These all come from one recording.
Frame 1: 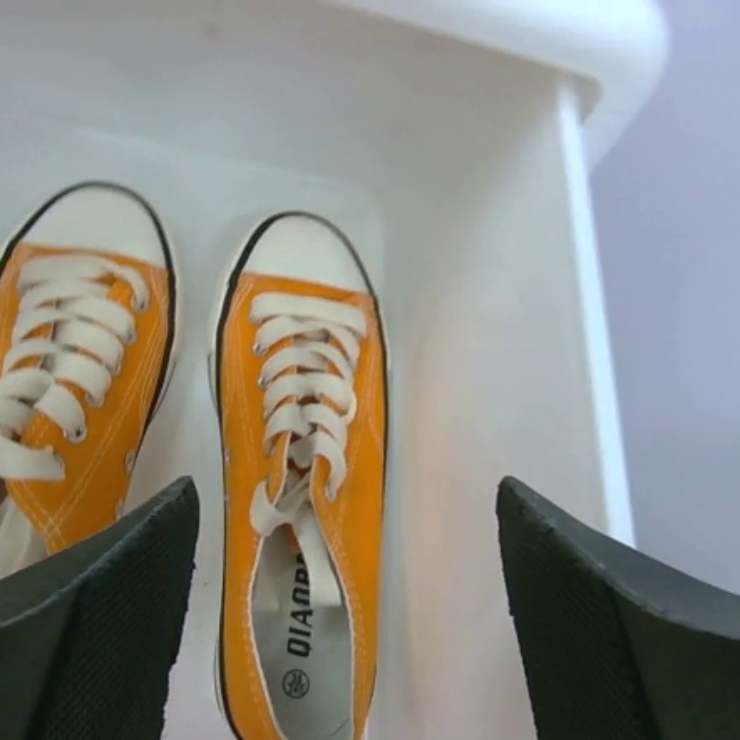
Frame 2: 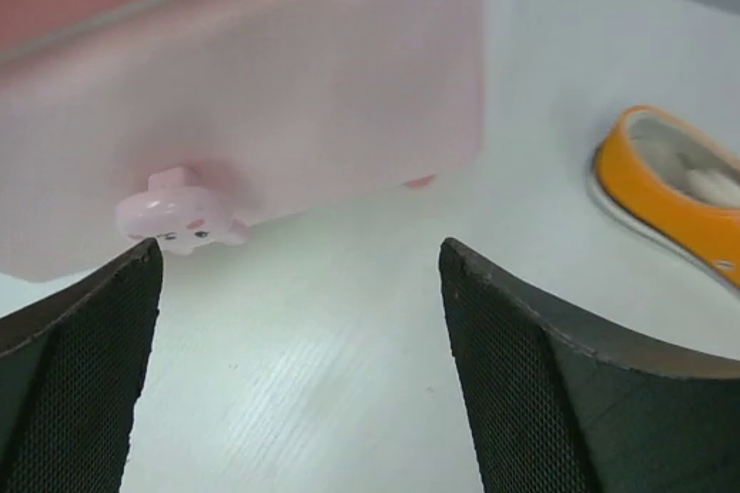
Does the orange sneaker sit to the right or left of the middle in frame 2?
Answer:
Right.
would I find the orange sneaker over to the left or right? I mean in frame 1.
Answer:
Left.
